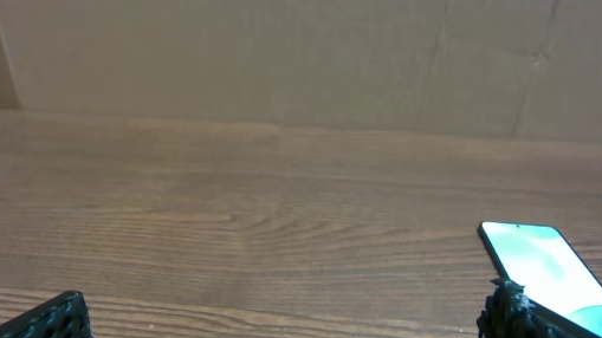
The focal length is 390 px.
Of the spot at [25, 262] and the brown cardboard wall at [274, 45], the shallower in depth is the spot at [25, 262].
